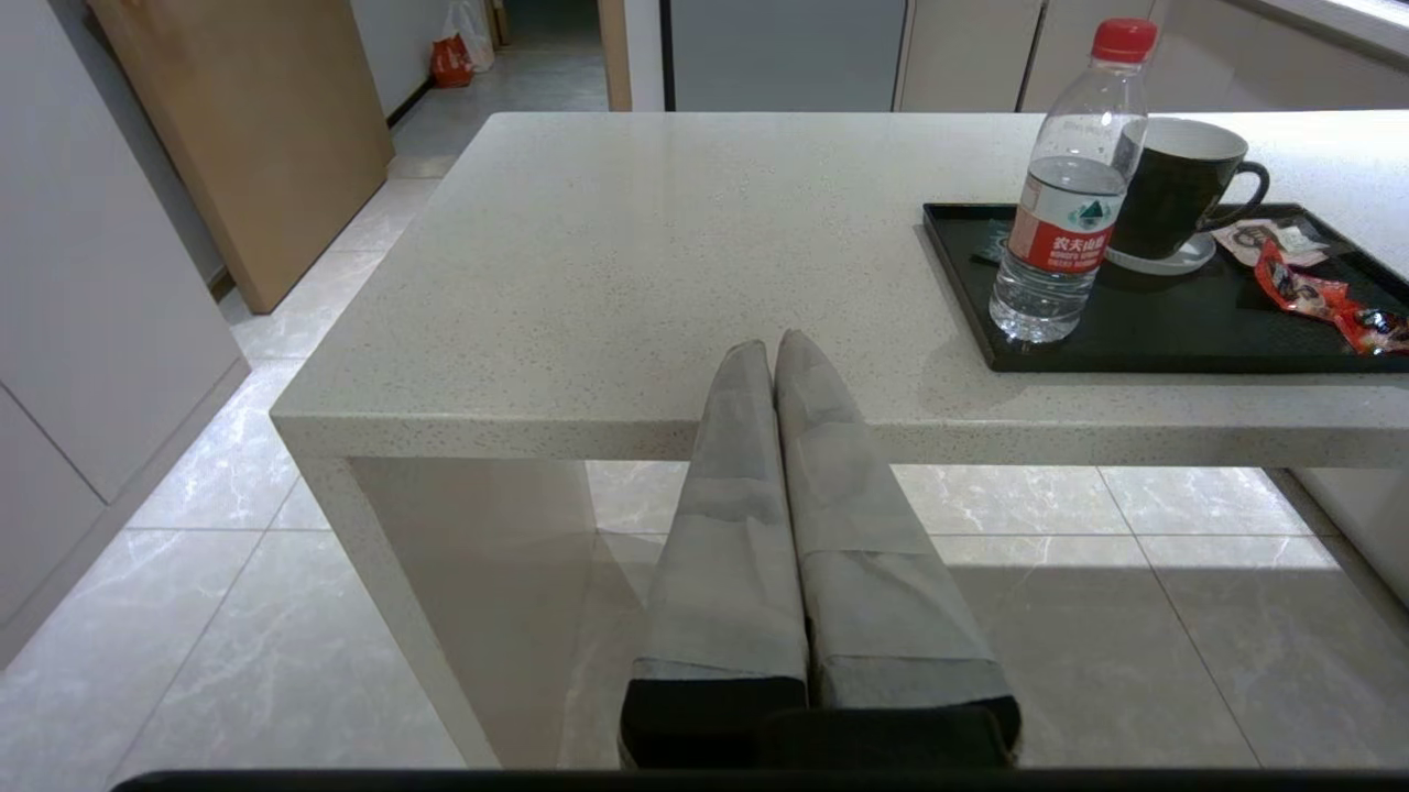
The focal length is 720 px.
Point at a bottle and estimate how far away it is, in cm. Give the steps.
Pixel: (1062, 193)
Endpoints: (1028, 164), (1124, 198)
Size in the image = √((1124 − 1028)² + (198 − 164)²) = 102 px
True size ≈ 6.4 cm
Depth = focal length × true size ÷ size in the image = 720 × 6.4 ÷ 102 = 45.2 cm
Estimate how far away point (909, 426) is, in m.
0.475
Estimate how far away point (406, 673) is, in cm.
127.0
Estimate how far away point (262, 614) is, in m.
1.360
